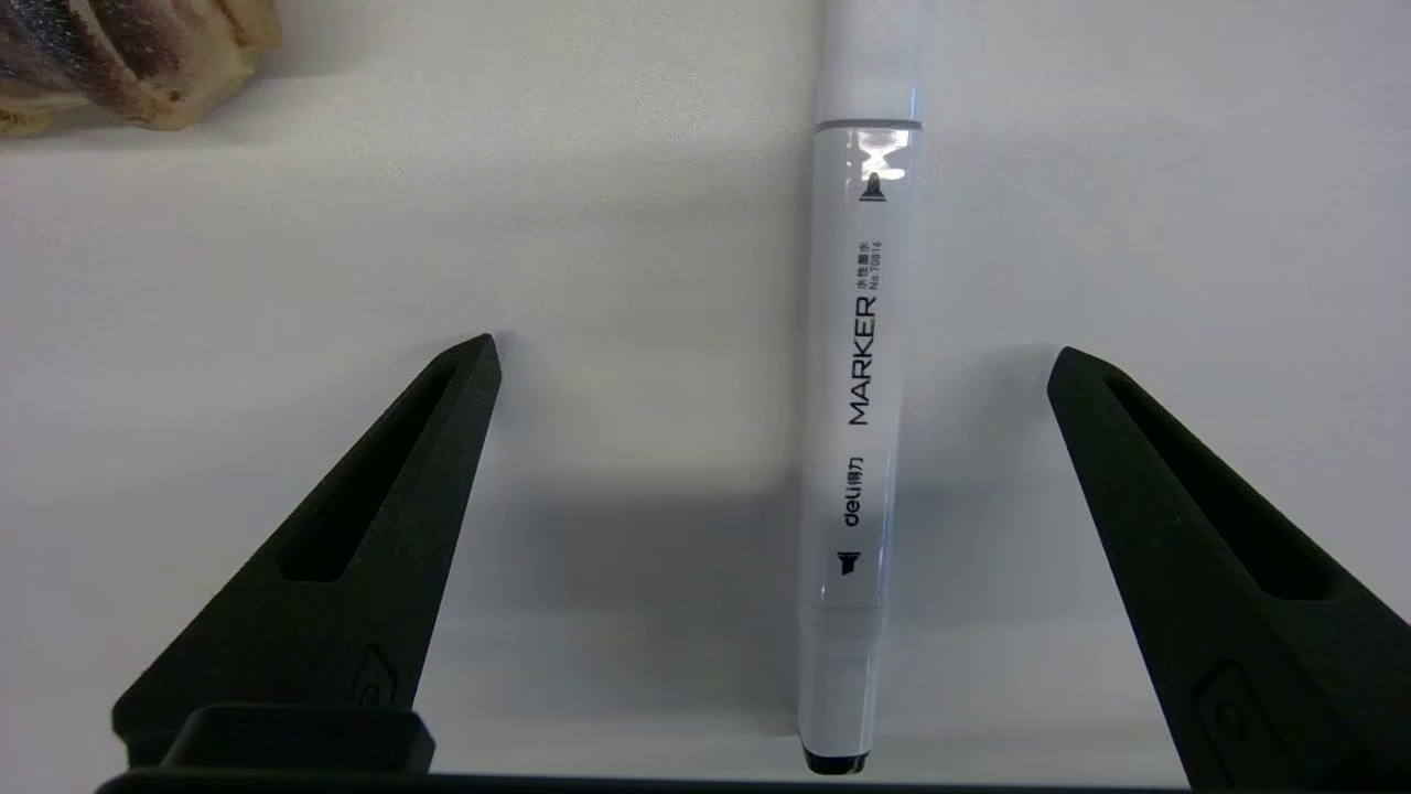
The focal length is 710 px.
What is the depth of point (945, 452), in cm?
12.8
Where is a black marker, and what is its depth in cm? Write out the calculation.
Pixel: (861, 385)
Edge pixels: (805, 384), (903, 388)
Apparent size = sqrt((903 - 805)**2 + (388 - 384)**2) = 98 px
True size ~ 1.6 cm
Distance from the camera = focal length * true size / apparent size = 710 * 1.6 / 98 = 11.6 cm
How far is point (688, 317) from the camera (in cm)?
12.4
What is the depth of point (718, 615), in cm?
13.4
